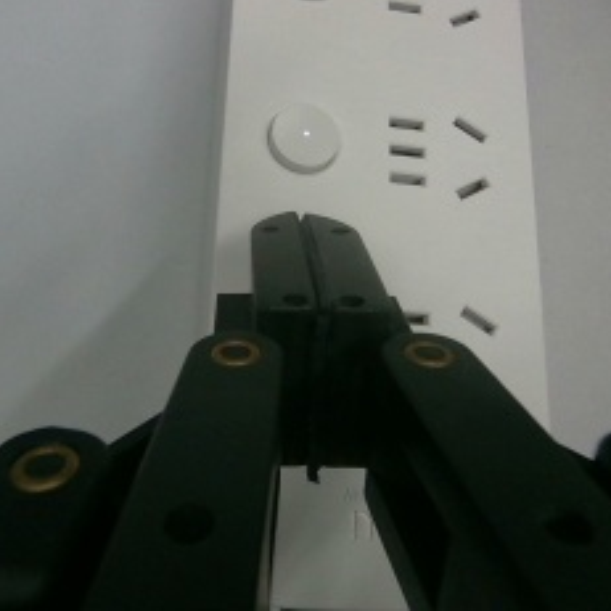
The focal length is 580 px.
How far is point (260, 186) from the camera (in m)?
0.12
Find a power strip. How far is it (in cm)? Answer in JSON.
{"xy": [376, 59], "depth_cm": 12.7}
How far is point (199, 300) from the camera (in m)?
0.13
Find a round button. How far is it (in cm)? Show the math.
Pixel: (302, 141)
Endpoints: (279, 114), (328, 163)
Apparent span = sqrt((328 - 279)^2 + (163 - 114)^2) = 69 px
Real span: about 1.4 cm
Distance from the camera = focal length * real span / apparent span = 580 * 1.4 / 69 = 11.8 cm
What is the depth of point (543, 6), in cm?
17.6
